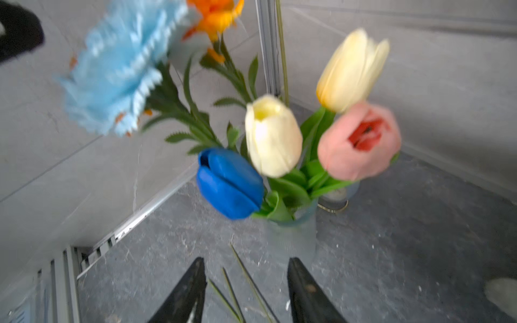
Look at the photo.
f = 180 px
Input: What's the span of the dark-blue tulip at <229, 185> along its longest direction?
Output: about 4.3 centimeters
Input: How wide does the dark-blue tulip at <229, 185> measure?
Output: about 2.9 centimeters
Input: how far between the pink tulip at <359, 141> and the dark-blue tulip at <229, 185>
Output: about 6.2 centimeters
